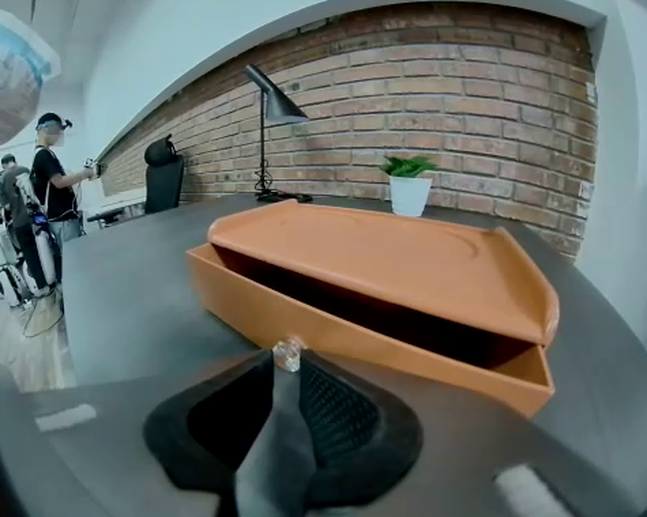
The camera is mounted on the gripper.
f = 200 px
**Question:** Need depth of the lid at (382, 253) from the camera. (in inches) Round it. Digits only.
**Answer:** 6

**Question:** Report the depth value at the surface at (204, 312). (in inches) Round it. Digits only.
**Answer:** 7

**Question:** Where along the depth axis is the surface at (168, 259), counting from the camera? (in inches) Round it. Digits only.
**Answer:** 11

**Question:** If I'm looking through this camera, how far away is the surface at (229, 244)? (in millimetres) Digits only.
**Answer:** 158

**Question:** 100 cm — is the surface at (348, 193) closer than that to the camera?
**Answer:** yes

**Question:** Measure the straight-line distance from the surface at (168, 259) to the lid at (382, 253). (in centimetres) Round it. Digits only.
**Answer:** 33

